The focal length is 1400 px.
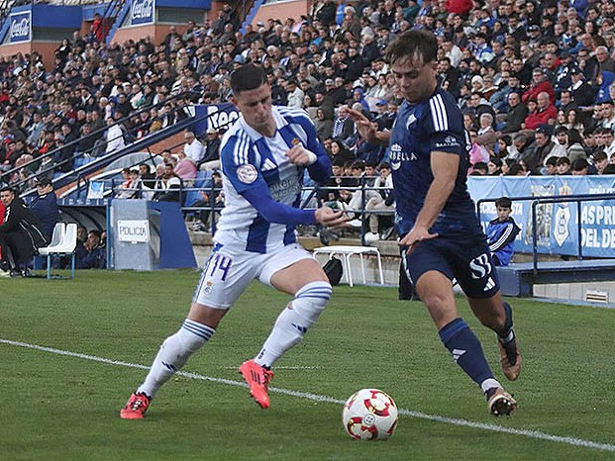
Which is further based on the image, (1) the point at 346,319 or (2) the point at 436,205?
(1) the point at 346,319

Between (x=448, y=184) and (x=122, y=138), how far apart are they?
93.7 ft

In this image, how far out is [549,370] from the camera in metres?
10.4

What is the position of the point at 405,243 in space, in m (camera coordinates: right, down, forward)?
(0.53, 0.07, 7.50)

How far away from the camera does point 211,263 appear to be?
7707 millimetres

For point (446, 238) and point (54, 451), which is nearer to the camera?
point (54, 451)

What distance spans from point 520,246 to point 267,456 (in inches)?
535

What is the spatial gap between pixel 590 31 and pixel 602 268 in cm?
789

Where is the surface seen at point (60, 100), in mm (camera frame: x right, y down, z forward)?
(-7390, -3903, 42044)

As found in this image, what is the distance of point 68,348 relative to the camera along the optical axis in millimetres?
11779

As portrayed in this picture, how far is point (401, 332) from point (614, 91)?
8.55 meters

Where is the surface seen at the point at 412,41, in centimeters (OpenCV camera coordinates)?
(57, -103, 758)

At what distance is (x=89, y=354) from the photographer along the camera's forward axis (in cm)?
1132

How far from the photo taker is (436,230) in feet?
25.6

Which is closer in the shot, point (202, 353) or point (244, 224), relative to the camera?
point (244, 224)

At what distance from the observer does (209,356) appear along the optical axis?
1129cm

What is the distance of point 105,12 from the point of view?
47.2m

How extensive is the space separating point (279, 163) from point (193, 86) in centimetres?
2808

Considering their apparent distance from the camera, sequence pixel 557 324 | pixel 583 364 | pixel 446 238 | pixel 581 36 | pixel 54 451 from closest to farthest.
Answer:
pixel 54 451
pixel 446 238
pixel 583 364
pixel 557 324
pixel 581 36

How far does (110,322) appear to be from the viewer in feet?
47.8

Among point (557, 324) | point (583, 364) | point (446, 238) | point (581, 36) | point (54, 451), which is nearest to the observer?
point (54, 451)

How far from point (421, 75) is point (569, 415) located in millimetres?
2083

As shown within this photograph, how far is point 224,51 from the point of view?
35658mm
